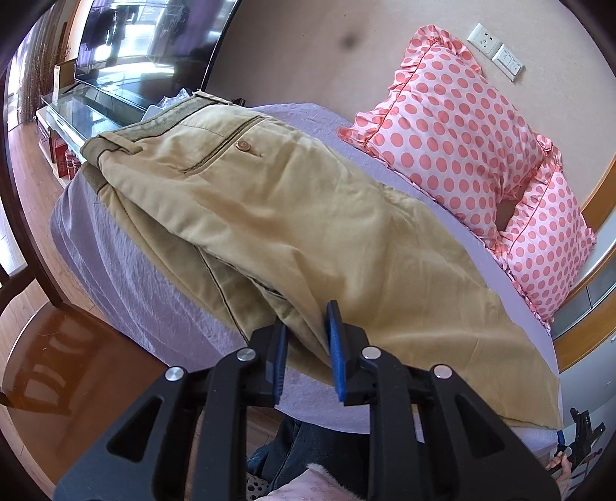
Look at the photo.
Operator: Can you see the lavender bed? Answer yes or no.
Robot: Yes
Operator: Work out how far pixel (354, 91) is from pixel (307, 271). I need it in inches.
Robot: ~24.8 inches
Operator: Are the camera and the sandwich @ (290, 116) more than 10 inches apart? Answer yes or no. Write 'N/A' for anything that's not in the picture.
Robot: N/A
